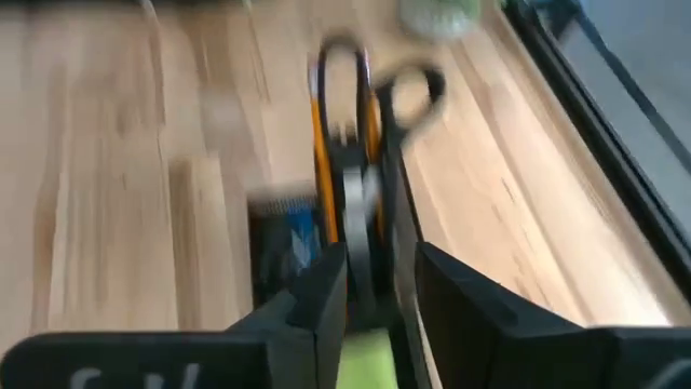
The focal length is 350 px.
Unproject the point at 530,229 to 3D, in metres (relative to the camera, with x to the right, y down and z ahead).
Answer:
(0.153, 0.029, 0.299)

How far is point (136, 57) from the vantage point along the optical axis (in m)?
0.397

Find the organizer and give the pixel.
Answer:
[324, 249]

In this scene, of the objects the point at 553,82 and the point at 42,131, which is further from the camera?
the point at 553,82

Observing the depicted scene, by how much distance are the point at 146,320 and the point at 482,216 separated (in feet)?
0.911

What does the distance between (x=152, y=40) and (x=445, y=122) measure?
1.169 feet

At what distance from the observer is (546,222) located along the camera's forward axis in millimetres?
303

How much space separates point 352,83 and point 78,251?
298 millimetres

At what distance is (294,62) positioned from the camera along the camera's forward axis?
40.4cm

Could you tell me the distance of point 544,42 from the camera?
0.402m

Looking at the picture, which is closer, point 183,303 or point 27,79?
point 183,303

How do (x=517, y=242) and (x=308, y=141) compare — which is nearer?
(x=517, y=242)

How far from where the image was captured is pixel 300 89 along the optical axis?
38.1cm

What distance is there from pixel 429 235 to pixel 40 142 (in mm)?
377

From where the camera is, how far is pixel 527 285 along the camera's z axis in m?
0.273

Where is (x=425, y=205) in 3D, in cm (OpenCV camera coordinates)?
(6.5, 0.8, 31.0)

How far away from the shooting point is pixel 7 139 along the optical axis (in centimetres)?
33.4

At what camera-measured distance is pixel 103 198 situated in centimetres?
30.4
